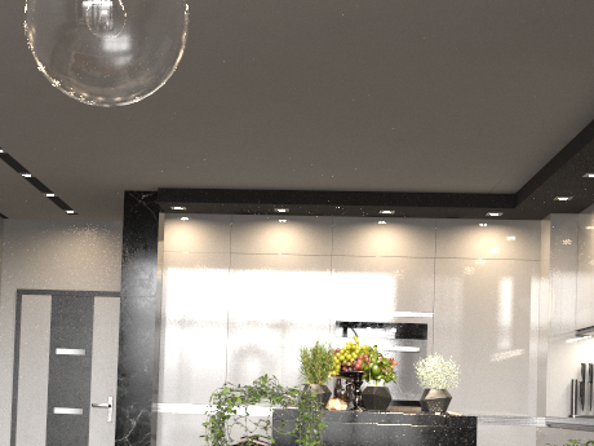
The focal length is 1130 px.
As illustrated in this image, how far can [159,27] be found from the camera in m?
1.58

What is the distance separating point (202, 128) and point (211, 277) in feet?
7.46

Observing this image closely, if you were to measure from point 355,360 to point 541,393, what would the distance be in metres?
2.93

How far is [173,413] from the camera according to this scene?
813 cm

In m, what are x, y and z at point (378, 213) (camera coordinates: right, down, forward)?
(0.58, -0.05, 8.23)

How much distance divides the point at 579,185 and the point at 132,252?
3017 mm

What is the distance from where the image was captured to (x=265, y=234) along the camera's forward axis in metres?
8.34

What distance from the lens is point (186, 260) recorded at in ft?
27.3

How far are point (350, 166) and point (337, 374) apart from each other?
1.99m

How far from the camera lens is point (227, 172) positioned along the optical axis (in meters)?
7.37

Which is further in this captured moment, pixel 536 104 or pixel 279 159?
pixel 279 159

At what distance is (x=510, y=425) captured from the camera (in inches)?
320

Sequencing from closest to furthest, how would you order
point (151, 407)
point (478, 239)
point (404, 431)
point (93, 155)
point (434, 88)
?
point (404, 431)
point (434, 88)
point (93, 155)
point (151, 407)
point (478, 239)

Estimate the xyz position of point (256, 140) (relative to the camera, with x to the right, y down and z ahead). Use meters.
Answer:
(-0.23, -0.46, 6.47)

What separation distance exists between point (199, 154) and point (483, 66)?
7.48ft

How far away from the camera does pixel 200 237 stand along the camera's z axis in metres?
8.34

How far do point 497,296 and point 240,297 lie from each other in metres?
1.84

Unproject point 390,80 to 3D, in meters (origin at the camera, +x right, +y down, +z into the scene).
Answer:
(0.41, -0.63, 5.28)

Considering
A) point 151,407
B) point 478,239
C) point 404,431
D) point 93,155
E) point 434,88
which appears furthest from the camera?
point 478,239

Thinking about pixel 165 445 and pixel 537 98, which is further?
pixel 165 445

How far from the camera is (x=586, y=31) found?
4600mm

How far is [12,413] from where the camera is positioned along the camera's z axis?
9.16 m

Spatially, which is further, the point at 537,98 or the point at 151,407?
the point at 151,407
